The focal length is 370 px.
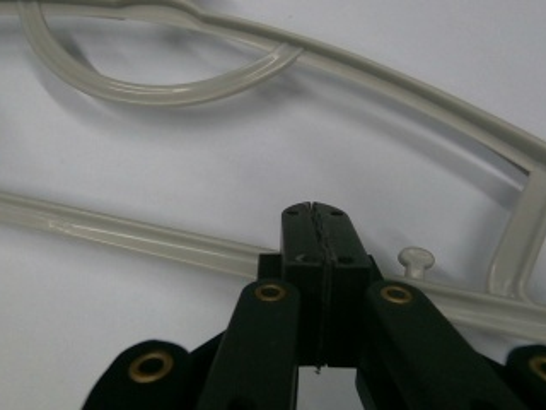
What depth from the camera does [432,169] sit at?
0.465 feet

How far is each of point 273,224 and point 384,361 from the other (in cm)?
7.9

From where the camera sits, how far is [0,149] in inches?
6.10

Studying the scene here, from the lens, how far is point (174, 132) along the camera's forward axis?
0.506 ft

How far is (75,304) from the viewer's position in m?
0.127

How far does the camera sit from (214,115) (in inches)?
6.18

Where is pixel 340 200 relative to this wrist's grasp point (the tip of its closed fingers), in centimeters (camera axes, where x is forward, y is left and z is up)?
(2.6, -1.6, 0.8)

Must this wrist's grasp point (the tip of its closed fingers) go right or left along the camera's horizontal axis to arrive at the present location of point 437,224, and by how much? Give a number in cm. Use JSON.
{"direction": "right", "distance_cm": 5.0}

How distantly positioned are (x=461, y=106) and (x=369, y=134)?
0.120 ft

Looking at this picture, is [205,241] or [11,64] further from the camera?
[11,64]

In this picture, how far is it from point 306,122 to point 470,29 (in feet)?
0.308

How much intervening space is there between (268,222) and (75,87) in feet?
0.340

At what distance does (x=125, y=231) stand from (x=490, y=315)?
0.117 meters

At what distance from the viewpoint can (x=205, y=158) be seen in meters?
0.148

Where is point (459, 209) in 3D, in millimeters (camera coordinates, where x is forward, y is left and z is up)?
(135, -68, -2)

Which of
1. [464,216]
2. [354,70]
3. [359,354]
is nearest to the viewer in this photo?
[359,354]

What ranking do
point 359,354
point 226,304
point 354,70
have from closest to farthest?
point 359,354 → point 226,304 → point 354,70

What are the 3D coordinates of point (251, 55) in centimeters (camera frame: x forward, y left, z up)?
(17.0, 1.0, 6.9)

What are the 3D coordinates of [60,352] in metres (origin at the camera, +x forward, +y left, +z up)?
(0.120, 0.069, -0.048)

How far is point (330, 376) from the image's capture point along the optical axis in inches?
3.74

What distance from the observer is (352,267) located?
0.242ft

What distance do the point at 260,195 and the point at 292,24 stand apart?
0.093 metres

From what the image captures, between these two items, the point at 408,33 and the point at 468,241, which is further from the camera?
the point at 408,33

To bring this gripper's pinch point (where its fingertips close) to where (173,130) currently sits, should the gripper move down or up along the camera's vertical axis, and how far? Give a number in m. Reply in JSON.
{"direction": "up", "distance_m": 0.037}

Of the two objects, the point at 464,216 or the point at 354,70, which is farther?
the point at 354,70

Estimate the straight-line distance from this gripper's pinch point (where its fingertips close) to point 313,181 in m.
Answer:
0.034

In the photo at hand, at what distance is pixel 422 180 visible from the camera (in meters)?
0.140
